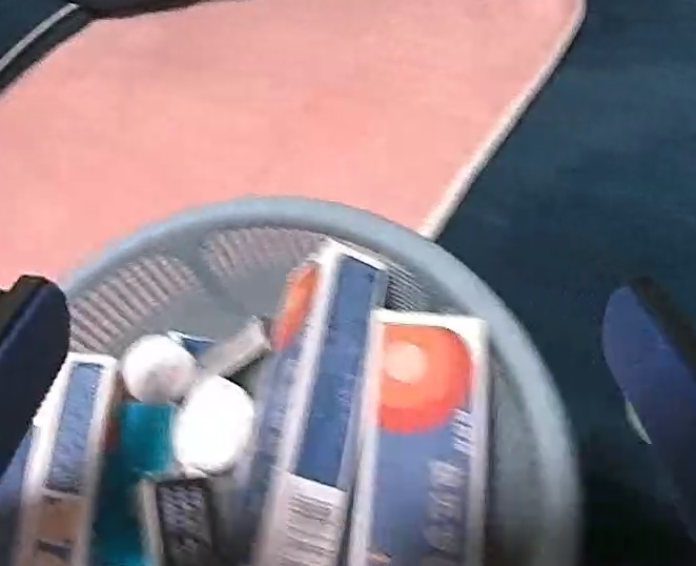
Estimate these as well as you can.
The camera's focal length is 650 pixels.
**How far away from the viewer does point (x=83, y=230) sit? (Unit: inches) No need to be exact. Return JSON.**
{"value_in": 17}

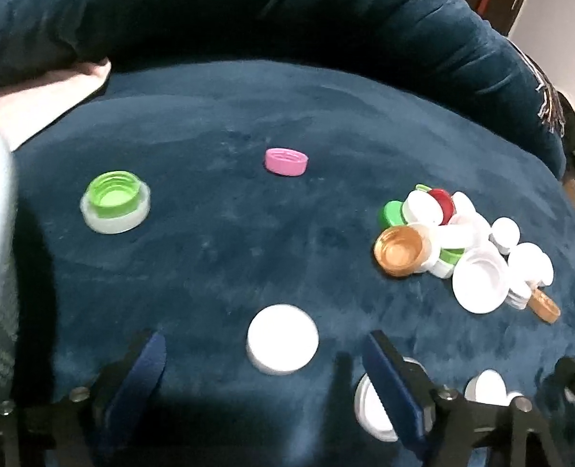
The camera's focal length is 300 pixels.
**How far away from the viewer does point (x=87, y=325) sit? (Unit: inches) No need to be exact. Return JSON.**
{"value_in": 4}

